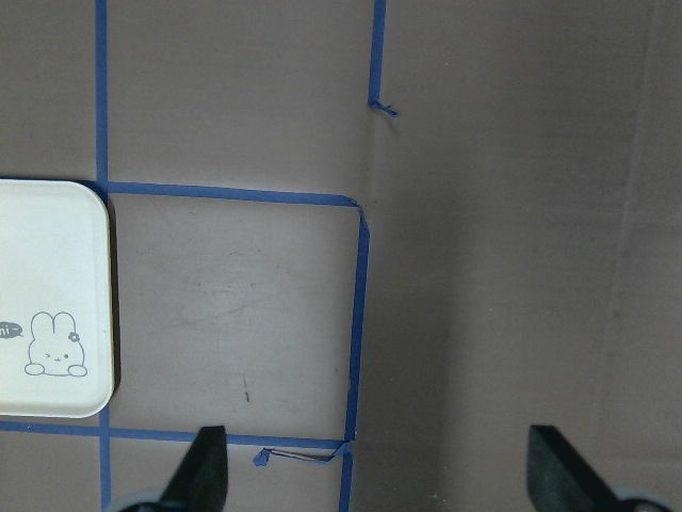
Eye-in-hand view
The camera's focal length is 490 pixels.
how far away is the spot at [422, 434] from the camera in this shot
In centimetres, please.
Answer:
It's roughly 48.7 centimetres from the lens.
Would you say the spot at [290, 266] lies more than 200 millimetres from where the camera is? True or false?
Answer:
true
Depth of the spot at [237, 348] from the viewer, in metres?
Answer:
Around 0.472 metres.
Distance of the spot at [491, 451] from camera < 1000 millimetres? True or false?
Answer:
true
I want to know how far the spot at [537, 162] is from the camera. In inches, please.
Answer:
I'd estimate 17.6 inches.
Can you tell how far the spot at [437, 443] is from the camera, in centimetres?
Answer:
The spot at [437, 443] sits about 48.9 centimetres away.
